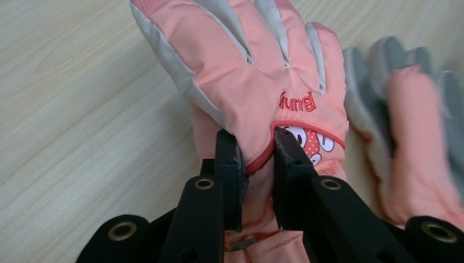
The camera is 17.2 cm above the work surface.
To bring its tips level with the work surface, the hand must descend 6.5 cm.
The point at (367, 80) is 2.5 cm above the work surface.
